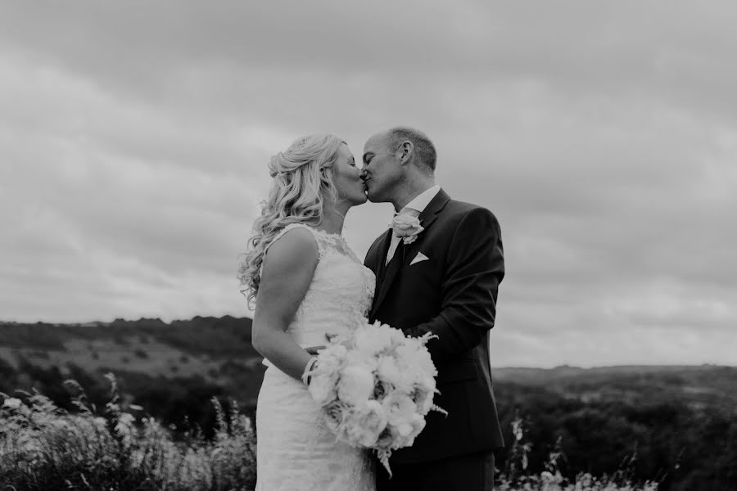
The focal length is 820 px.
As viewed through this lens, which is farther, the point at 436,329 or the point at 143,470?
the point at 143,470

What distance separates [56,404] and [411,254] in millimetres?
9334

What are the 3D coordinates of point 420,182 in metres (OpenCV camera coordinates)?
(0.32, -0.39, 5.07)

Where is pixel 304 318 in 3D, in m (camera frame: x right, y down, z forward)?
(-0.34, 0.39, 4.36)

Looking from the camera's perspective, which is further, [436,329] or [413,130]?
[413,130]

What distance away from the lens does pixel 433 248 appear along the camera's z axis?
15.0ft

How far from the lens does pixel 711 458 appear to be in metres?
11.2

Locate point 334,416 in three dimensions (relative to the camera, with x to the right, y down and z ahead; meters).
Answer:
(-0.15, 0.76, 3.67)

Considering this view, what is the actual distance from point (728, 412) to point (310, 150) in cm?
1004

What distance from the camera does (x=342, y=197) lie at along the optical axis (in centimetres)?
480

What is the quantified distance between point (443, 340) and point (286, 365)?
2.65ft

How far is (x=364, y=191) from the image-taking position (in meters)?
5.00

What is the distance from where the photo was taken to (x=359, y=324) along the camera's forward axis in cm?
448

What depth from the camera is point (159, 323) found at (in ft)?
68.9

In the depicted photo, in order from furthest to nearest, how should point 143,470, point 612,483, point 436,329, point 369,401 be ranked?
point 612,483, point 143,470, point 436,329, point 369,401

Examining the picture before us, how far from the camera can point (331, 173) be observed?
4.71 metres

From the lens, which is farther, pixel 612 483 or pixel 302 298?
pixel 612 483

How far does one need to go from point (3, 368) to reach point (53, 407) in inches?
187

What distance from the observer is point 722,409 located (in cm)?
1253

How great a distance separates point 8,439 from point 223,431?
2159mm

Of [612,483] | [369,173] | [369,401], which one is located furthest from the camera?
[612,483]

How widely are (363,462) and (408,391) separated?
0.92 metres

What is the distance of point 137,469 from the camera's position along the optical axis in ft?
24.9
